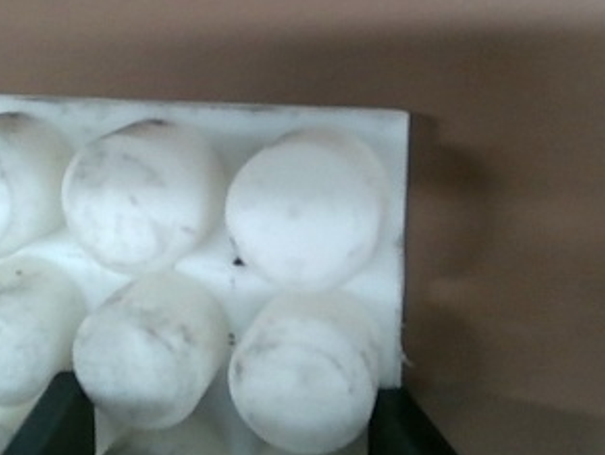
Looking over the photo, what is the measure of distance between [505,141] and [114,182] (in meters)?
0.073

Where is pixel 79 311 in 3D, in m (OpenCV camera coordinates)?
(-0.046, 0.017, 0.156)

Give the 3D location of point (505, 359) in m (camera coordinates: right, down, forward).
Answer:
(0.041, 0.026, 0.154)

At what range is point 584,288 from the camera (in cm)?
14.4

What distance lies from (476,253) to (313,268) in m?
0.040

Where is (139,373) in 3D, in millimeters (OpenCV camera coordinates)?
(-30, 26, 140)

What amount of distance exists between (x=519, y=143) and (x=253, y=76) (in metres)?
0.056

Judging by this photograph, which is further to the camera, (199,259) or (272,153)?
(199,259)

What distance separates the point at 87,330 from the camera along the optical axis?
142mm

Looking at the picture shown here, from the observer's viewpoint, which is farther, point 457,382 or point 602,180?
point 457,382

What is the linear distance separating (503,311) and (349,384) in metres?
0.038

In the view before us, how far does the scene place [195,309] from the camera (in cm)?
14.3

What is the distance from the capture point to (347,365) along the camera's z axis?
13.3 centimetres

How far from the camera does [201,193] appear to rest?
134 millimetres

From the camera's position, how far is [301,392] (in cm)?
13.5

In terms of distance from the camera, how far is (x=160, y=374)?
0.459ft

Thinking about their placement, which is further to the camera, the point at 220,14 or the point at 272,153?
the point at 220,14

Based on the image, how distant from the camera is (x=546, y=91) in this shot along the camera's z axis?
136 millimetres

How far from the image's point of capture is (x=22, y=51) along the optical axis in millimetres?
175

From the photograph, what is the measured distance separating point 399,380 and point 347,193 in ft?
0.146
